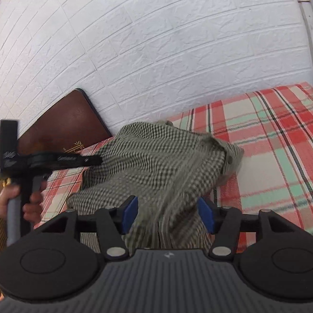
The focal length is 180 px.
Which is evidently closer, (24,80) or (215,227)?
(215,227)

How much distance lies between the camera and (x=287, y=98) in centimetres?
33.5

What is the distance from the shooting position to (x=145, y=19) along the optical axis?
408 mm

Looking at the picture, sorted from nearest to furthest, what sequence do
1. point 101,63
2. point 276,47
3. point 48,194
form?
1. point 276,47
2. point 101,63
3. point 48,194

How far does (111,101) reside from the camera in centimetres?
61.9

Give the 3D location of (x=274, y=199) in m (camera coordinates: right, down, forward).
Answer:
(0.166, 0.061, 0.212)

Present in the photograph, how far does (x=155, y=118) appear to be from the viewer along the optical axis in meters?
0.626

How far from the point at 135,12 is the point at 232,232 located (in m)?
0.567

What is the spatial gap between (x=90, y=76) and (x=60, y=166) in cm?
46.4

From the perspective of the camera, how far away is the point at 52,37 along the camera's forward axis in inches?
18.69

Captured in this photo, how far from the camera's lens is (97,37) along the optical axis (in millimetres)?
468

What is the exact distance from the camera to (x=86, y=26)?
17.41 inches

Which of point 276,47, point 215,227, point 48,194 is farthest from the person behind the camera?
point 48,194

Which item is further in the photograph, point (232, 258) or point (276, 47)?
point (276, 47)

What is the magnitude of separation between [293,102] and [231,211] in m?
0.390

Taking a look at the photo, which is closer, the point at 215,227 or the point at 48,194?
the point at 215,227

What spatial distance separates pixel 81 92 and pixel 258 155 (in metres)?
0.607

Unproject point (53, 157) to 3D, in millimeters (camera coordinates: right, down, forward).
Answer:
(-137, 1, 212)

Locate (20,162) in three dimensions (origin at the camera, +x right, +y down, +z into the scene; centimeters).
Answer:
(-19.4, 0.7, 20.2)

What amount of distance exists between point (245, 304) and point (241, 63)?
1.813 feet

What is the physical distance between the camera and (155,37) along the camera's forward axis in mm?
443

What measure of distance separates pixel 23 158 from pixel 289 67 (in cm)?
66.8

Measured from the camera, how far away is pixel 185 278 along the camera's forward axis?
44mm
